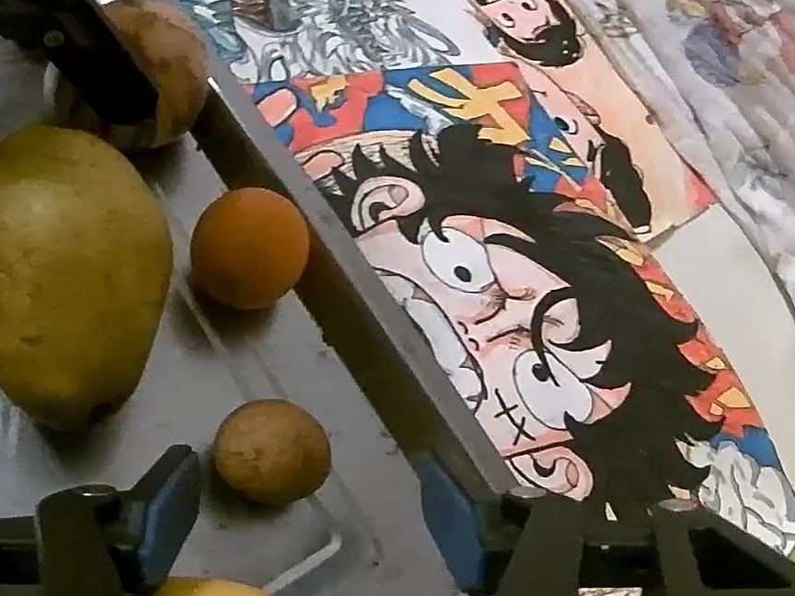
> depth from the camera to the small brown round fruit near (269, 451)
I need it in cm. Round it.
The depth is 16 centimeters.
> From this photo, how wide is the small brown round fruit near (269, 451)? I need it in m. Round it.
Probably around 0.03 meters.
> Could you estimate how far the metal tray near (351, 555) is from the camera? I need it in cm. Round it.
About 18 centimeters.
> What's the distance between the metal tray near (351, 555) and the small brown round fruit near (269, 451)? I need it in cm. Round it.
Somewhere around 4 centimeters.
